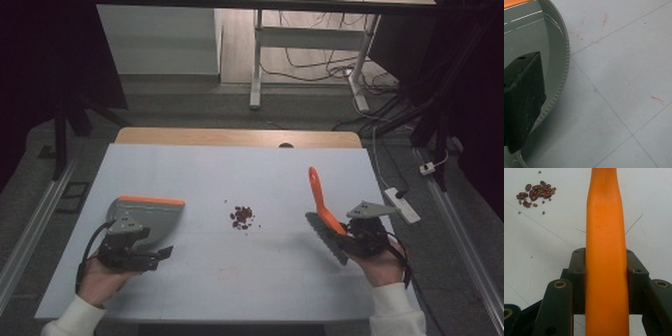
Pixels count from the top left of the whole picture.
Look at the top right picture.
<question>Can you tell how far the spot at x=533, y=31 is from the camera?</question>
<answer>about 0.19m</answer>
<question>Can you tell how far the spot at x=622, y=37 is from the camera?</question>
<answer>about 0.20m</answer>
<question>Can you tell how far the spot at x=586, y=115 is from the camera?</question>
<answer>about 0.16m</answer>
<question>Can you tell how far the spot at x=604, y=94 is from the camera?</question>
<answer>about 0.17m</answer>
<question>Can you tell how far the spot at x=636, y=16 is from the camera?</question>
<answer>about 0.21m</answer>
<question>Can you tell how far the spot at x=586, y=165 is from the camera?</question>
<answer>about 0.14m</answer>
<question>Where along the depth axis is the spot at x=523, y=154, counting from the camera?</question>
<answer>about 0.14m</answer>
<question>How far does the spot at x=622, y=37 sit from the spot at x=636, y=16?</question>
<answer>about 0.04m</answer>
